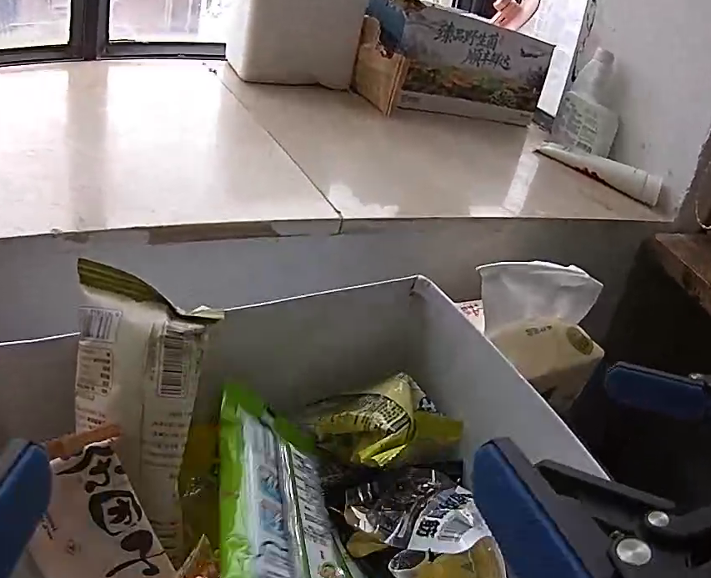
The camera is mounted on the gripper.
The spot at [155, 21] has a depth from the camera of 0.713 m.
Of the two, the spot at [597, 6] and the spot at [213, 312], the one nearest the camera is the spot at [213, 312].
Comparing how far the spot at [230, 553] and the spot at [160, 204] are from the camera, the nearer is the spot at [230, 553].
